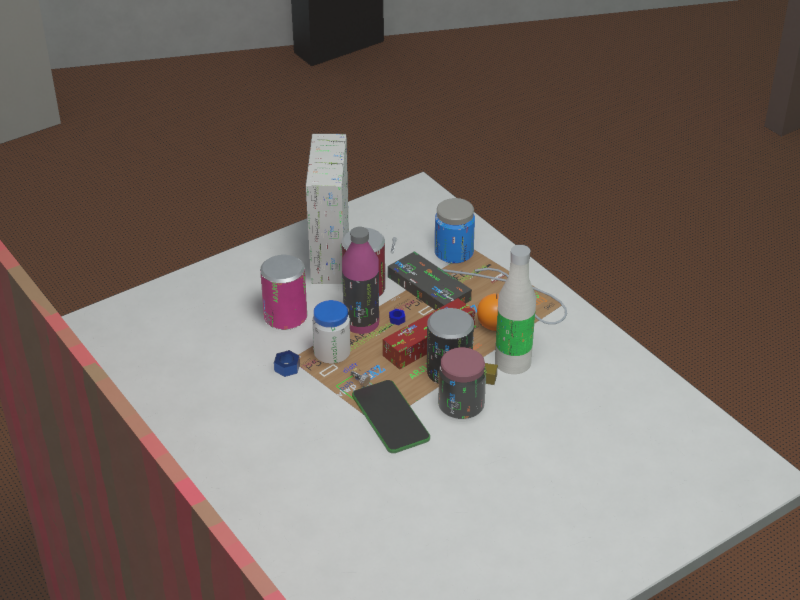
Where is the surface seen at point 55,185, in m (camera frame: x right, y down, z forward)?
(-1.039, -0.345, 4.252)

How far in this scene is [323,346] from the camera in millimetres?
2288

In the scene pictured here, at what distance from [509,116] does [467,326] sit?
2427 millimetres

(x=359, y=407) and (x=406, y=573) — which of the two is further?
(x=359, y=407)

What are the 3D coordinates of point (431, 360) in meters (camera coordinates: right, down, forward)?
(0.050, 0.097, 2.253)

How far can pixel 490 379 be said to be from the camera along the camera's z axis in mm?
2270

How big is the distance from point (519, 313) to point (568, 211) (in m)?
1.978

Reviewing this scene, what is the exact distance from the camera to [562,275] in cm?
391.5

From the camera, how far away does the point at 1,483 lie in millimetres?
3311

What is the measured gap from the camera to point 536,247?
401.3cm

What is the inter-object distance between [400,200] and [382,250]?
302mm

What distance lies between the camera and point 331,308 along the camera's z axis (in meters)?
2.279

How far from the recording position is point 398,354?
7.500ft

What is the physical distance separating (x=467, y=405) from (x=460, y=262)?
1.307ft

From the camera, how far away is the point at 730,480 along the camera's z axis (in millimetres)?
2116

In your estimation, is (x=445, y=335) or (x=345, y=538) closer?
(x=345, y=538)

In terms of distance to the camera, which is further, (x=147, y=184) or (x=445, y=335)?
(x=147, y=184)
